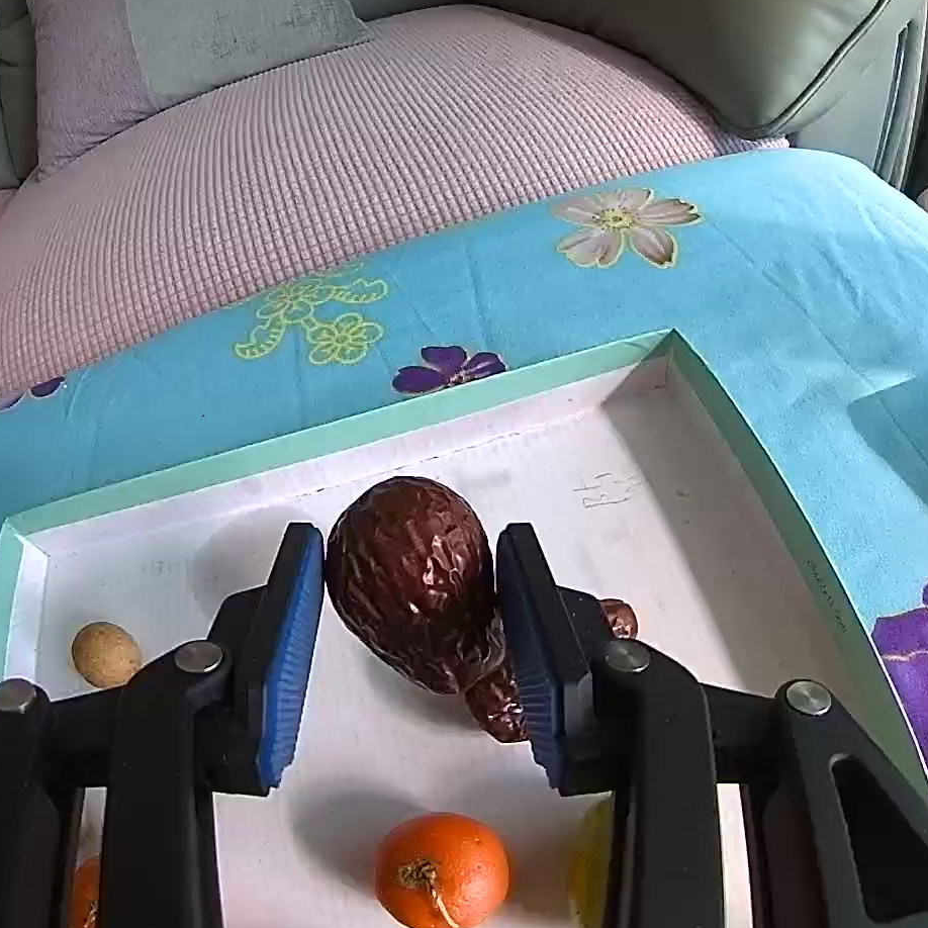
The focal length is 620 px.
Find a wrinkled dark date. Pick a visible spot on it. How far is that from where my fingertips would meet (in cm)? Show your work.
Where the fingertips would meet: at (408, 552), depth ≈ 12.9 cm
Wrinkled dark date: at (408, 573), depth ≈ 10.5 cm
Ahead = object depth - fingertip depth = 10.5 - 12.9 = -2.4 cm
Right of the fingertips ≈ 0.0 cm
Down from the fingertips ≈ -0.3 cm
Straight-line distance = sqrt(ahead^2 + right^2 + down^2) = sqrt((-2.4)^2 + 0.0^2 + (-0.3)^2) = 2.4 cm
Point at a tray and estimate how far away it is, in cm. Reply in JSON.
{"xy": [599, 446], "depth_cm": 22.4}
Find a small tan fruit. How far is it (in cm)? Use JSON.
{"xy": [105, 656], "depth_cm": 18.3}
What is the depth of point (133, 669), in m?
0.188
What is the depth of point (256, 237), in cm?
39.2
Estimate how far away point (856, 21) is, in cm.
31.2
